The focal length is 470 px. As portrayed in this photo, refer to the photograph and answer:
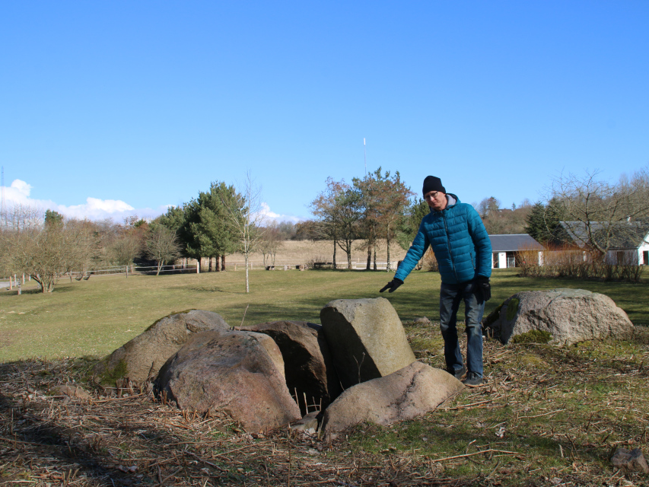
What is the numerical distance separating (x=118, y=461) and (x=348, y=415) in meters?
1.63

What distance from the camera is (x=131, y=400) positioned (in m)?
4.09

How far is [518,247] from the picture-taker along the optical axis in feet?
162

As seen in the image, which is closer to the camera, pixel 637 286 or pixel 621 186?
pixel 637 286

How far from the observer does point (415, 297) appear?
22.3 m

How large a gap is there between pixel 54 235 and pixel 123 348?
29667mm

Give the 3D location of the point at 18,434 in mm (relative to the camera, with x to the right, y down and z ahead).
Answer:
(-1994, 1245, 3120)

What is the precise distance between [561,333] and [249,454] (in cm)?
402

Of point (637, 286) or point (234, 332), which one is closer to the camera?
point (234, 332)

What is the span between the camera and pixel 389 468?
2.82 meters

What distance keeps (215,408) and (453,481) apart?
1.92m

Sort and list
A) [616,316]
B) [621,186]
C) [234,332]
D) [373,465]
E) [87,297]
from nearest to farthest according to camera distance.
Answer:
[373,465], [234,332], [616,316], [87,297], [621,186]

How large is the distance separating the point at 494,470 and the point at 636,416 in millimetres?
1387

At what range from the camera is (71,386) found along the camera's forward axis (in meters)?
4.21

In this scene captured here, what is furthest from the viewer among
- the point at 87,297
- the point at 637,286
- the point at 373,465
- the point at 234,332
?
the point at 87,297

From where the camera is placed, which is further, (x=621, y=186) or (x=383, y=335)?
(x=621, y=186)

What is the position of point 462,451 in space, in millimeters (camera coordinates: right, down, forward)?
(892, 1340, 2984)

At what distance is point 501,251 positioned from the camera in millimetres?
49975

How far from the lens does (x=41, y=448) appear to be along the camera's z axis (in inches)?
114

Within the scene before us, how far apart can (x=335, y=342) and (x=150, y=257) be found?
54076mm

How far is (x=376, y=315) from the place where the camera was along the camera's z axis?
15.6 ft

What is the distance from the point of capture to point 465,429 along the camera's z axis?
130 inches

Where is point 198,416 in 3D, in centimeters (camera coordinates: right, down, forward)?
(-98, 134, 366)
